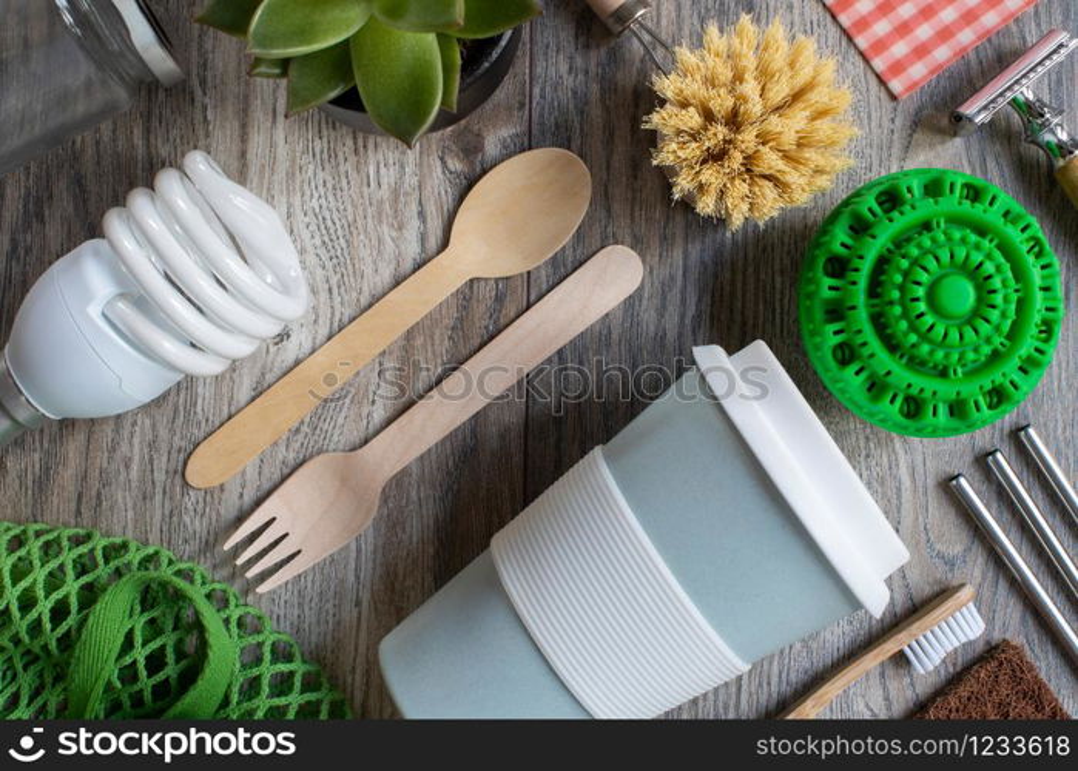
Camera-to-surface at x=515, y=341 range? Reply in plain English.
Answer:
It's roughly 53.2cm from the lens.
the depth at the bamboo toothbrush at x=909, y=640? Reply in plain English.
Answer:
Looks like 53.1cm.
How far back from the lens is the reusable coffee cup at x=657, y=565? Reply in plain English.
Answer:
Approximately 46.3cm.
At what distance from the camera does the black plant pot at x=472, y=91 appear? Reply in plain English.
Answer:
About 49.4cm.
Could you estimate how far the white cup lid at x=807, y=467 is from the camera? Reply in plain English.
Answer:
About 46.1cm.
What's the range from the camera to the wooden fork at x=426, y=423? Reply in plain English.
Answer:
Roughly 53.0cm.
